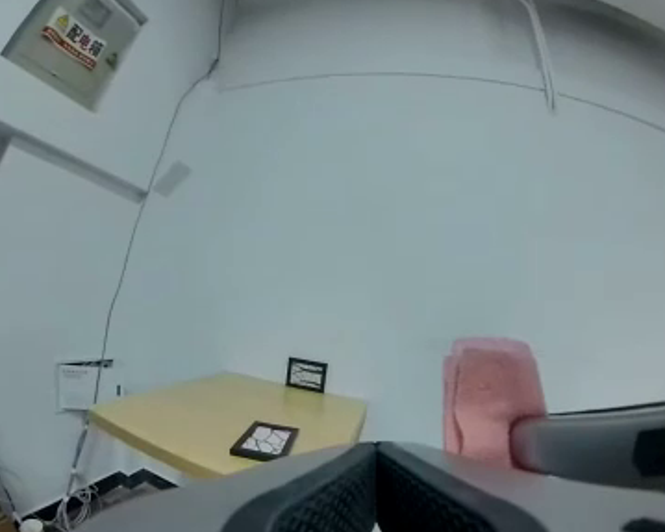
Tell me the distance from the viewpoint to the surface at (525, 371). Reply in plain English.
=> The range from the camera to the surface at (525, 371) is 4.4 inches.
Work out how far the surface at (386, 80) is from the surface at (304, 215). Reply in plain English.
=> A string stretched from the surface at (386, 80) to the surface at (304, 215) would measure 28.4 inches.
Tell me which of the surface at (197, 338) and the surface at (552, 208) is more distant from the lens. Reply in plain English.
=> Between the surface at (197, 338) and the surface at (552, 208), the one lying at greater depth is the surface at (197, 338).
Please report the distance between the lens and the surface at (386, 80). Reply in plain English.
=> The surface at (386, 80) has a depth from the camera of 44.9 inches.
